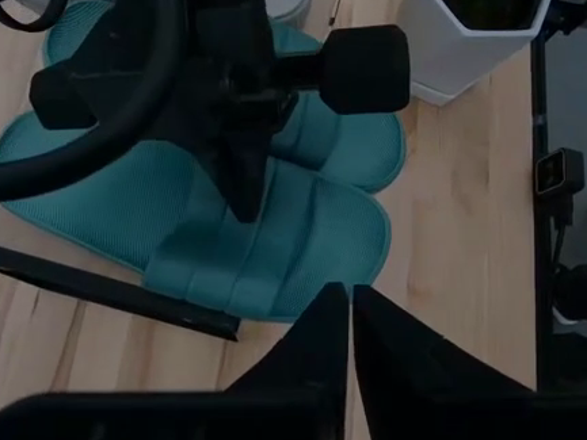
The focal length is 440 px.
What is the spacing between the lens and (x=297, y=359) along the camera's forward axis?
67 millimetres

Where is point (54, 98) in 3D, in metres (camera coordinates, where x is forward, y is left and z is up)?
(0.237, 0.126, 0.065)

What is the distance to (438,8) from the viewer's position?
410mm

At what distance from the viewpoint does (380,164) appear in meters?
0.308

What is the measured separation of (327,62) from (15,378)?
15.95 inches

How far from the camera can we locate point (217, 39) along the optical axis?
181 millimetres

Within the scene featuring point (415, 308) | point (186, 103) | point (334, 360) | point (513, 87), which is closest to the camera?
point (334, 360)

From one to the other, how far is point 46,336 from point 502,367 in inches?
18.26

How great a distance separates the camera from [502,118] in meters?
0.542

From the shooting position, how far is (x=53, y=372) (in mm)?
414

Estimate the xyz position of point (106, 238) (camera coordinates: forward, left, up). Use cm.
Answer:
(28.1, 11.8, -1.2)

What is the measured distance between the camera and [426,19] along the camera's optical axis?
43.3 centimetres

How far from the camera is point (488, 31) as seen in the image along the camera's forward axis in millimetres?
407

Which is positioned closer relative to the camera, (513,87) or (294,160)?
(294,160)

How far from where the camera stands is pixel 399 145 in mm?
318

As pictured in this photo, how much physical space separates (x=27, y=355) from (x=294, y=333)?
17.16 inches

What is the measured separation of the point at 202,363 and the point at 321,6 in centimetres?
44.7

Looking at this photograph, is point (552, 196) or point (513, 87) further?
point (513, 87)

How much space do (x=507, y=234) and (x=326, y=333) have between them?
488 millimetres

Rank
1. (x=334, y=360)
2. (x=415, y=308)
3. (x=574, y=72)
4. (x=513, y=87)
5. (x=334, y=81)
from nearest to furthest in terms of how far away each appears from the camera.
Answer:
(x=334, y=360) < (x=334, y=81) < (x=415, y=308) < (x=513, y=87) < (x=574, y=72)

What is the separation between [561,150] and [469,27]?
0.588 feet

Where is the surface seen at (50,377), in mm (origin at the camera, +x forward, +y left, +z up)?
(413, 228, -148)

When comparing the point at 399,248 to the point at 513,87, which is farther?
the point at 513,87
